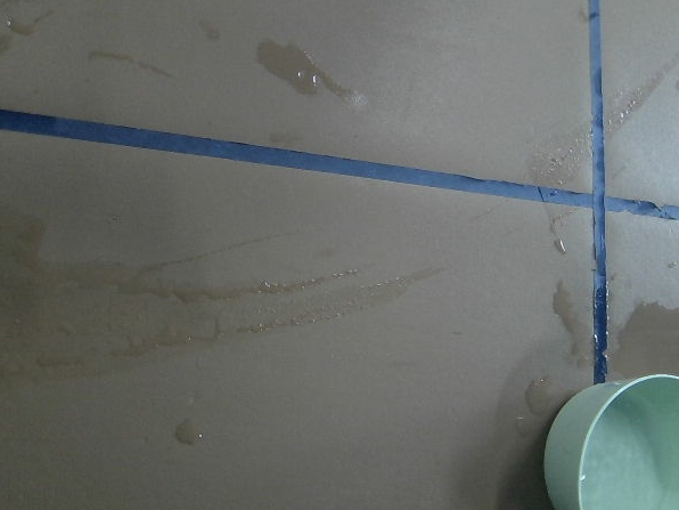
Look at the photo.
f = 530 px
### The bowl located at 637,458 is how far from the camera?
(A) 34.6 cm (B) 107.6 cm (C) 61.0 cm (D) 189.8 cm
A

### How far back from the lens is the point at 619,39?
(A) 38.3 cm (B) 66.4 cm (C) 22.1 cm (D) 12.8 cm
A

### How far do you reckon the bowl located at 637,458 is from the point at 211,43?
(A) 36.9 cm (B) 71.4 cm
A

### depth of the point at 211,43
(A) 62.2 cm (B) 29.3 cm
B

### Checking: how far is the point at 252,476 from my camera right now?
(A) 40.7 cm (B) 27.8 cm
B

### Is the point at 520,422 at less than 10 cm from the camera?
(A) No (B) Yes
A

